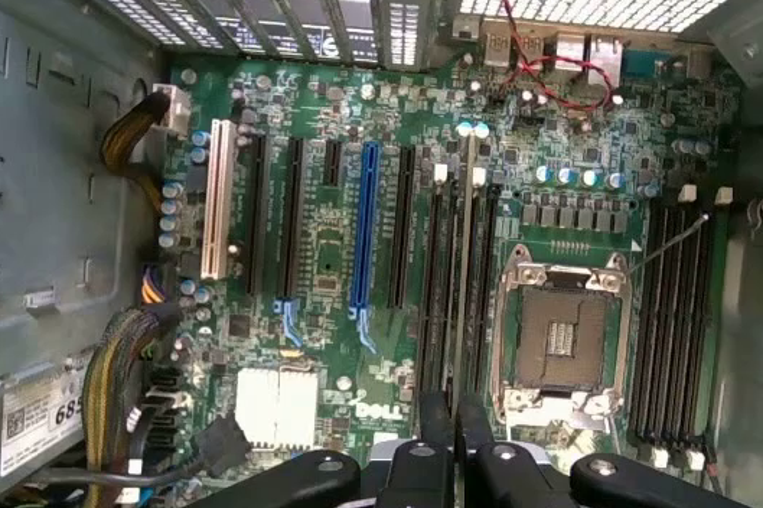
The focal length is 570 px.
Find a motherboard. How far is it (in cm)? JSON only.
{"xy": [382, 237], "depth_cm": 32.4}
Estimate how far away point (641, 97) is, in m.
0.323
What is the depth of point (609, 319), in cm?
32.6
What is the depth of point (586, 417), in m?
0.323
